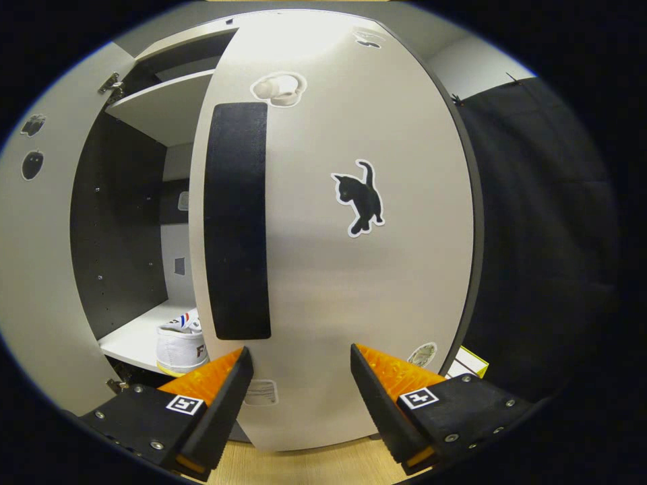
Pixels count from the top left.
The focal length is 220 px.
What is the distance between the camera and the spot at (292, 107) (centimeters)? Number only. 12.5
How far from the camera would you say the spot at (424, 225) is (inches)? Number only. 6.1
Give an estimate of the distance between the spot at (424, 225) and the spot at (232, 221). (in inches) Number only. 5.4
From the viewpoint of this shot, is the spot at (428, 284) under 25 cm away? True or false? true
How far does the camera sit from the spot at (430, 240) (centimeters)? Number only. 15.7
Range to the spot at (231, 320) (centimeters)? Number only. 12.6
